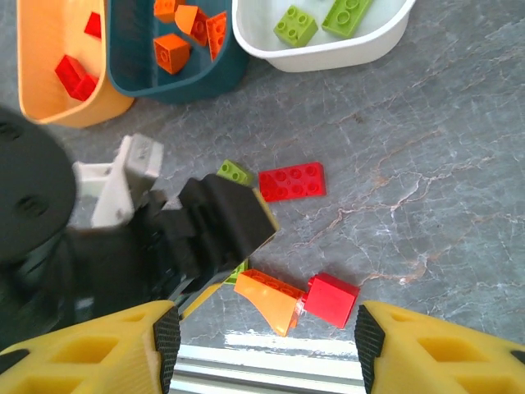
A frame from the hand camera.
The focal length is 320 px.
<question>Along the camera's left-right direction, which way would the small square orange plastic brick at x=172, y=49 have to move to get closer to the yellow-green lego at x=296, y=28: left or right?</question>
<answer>right</answer>
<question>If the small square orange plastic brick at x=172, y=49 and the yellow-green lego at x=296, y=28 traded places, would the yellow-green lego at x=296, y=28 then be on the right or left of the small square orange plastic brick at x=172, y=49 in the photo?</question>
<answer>left</answer>
